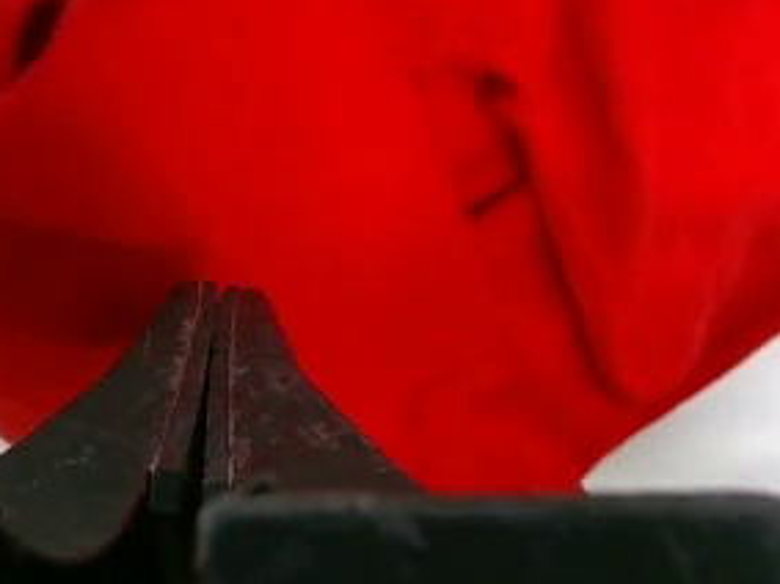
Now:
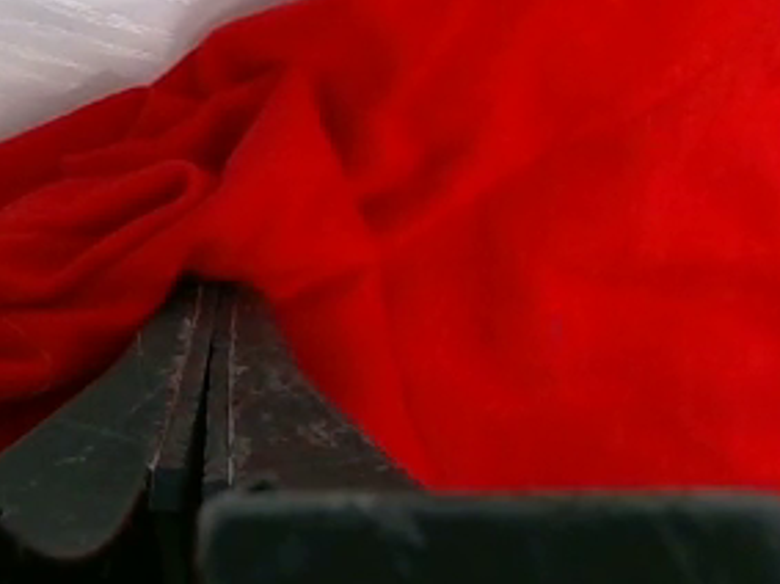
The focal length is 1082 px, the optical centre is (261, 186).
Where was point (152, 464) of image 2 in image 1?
on the gripper
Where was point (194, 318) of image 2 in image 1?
on the gripper
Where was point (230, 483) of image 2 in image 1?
on the gripper
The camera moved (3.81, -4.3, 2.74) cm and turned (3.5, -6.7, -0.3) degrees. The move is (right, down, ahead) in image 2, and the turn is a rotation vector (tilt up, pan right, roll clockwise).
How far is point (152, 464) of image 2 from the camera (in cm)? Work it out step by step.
Match in image 1: it moves with the camera, so can't triangulate
Depth ≈ 8.4 cm
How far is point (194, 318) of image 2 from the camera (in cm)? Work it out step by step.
Match in image 1: it moves with the camera, so can't triangulate
Depth ≈ 12.7 cm
